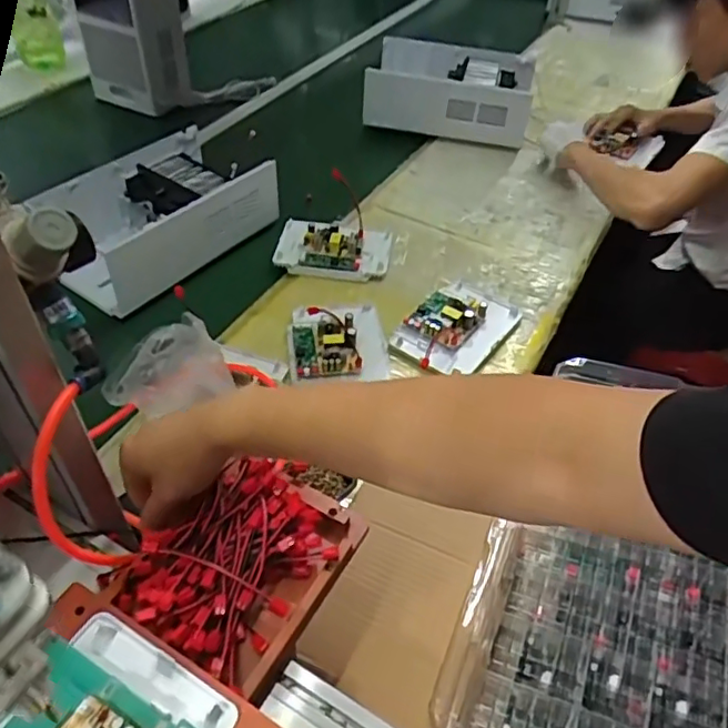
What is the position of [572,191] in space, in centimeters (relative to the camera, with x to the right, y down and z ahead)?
(39.0, -32.3, 120.0)

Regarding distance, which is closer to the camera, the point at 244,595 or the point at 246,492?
the point at 244,595

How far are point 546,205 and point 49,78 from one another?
117.3 cm

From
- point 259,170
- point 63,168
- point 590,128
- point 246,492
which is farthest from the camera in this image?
point 63,168

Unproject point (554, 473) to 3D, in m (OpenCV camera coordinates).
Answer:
(0.104, 0.060, 0.349)

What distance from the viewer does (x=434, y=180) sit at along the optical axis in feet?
4.090

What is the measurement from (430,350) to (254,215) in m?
0.394

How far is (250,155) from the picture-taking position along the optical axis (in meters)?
1.182

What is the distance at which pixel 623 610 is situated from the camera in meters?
0.491

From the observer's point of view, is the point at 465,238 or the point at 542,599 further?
the point at 465,238

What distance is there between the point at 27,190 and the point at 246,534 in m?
1.573

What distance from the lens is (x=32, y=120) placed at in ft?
5.147

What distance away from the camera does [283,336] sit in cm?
92.1

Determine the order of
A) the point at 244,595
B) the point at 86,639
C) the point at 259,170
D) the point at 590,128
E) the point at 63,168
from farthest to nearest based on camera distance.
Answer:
the point at 63,168
the point at 590,128
the point at 259,170
the point at 244,595
the point at 86,639

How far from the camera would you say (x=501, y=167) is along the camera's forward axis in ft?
4.281

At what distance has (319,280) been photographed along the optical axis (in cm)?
102.4

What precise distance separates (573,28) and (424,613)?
1.778 m

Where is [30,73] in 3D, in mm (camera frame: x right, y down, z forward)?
(-772, -672, 1484)

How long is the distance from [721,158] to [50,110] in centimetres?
145.5

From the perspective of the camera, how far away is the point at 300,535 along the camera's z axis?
1.720ft

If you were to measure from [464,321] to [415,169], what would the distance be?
19.14 inches

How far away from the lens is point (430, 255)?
3.601 ft

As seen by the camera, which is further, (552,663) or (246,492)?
(246,492)
